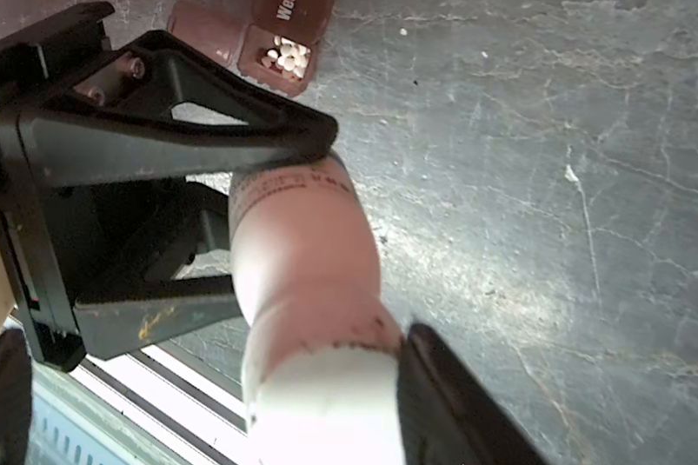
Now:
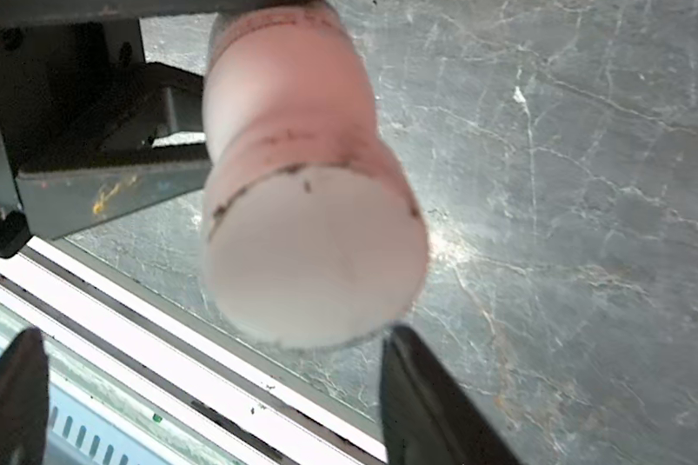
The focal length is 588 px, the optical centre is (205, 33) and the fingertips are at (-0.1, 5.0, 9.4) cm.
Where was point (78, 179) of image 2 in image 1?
[125, 309]
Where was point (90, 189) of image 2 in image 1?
[135, 318]
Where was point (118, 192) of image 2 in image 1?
[159, 321]
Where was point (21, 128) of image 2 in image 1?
[77, 259]
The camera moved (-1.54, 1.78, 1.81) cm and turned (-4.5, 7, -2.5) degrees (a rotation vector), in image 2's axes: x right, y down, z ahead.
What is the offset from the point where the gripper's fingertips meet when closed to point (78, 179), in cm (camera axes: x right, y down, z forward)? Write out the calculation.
Match in image 1: (125, 309)
Lens distortion: small, but non-square pixels can throw off triangulation
Estimated depth ~ 14.5 cm
Right of the camera ~ -3.1 cm
Down from the camera ~ 3.4 cm
Offset = (right, down, depth) - fingertips = (-3.1, 3.4, 14.5) - (-0.1, 5.0, 9.4) = (-3.0, -1.6, 5.1) cm
Between the fingers? no
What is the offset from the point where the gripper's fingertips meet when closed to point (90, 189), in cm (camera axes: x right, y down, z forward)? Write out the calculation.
Match in image 1: (135, 318)
Lens distortion: small, but non-square pixels can throw off triangulation
Estimated depth ~ 14.6 cm
Right of the camera ~ -2.9 cm
Down from the camera ~ 3.6 cm
Offset = (right, down, depth) - fingertips = (-2.9, 3.6, 14.6) - (-0.1, 5.0, 9.4) = (-2.8, -1.4, 5.2) cm
Between the fingers? no
